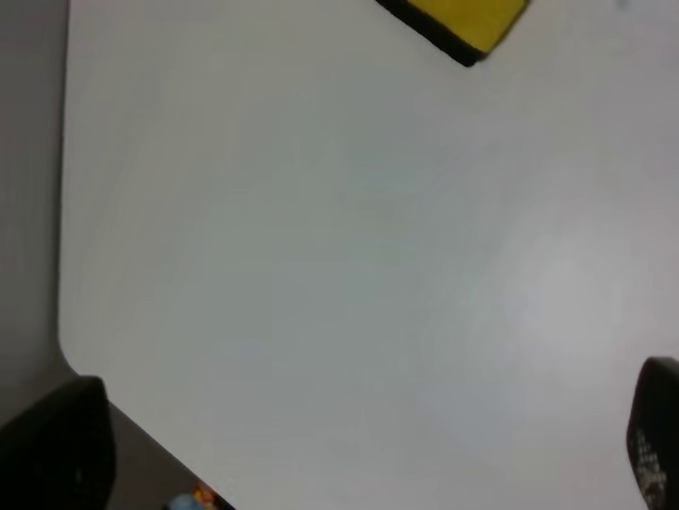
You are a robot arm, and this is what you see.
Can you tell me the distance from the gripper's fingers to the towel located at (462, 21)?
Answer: Roughly 0.266 meters.
